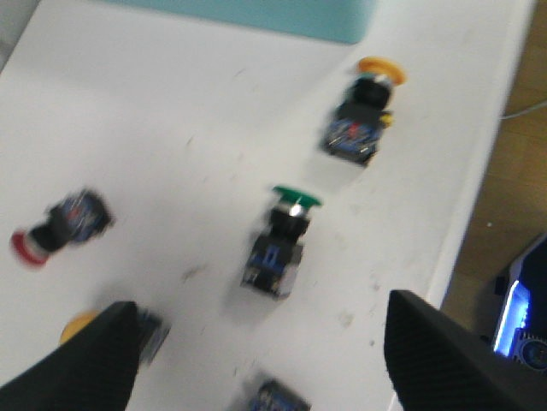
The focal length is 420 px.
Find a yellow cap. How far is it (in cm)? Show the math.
Pixel: (369, 64)
Endpoints: (360, 60), (406, 76)
Size in pixels = sqrt((406 - 360)**2 + (76 - 60)**2) = 49 px
Real size ~ 3.6 cm
Distance = focal length * real size / size in pixels = 420 * 3.6 / 49 = 30.9 cm
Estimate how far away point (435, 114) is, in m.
0.319
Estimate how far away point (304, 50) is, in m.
0.362
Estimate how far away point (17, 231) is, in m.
0.349
